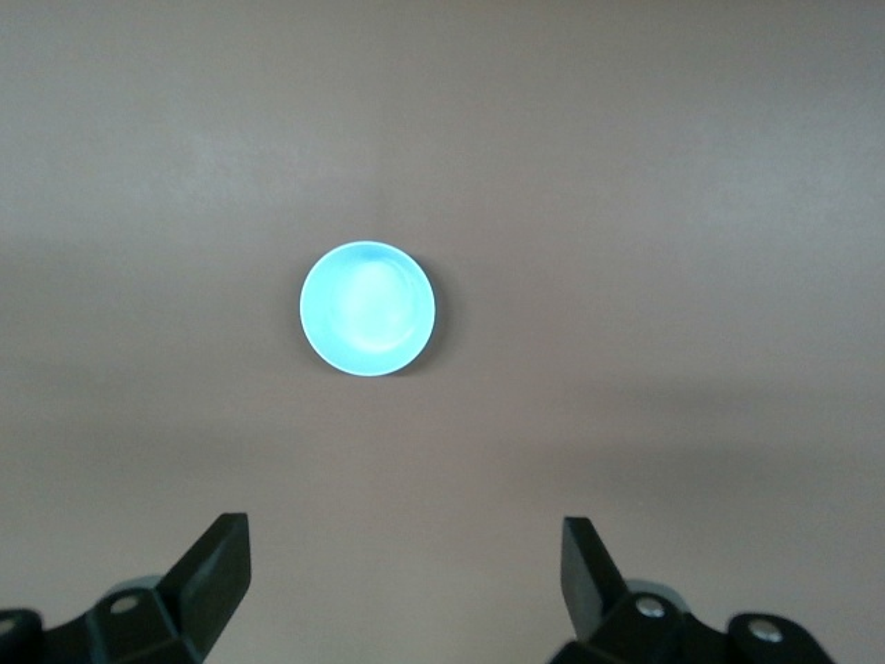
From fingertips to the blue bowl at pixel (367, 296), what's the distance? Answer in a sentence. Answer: The straight-line distance between the gripper tips and the blue bowl at pixel (367, 296) is 366 millimetres.
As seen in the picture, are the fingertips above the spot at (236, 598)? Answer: Yes.
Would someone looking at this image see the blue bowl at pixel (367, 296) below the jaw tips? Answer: No.
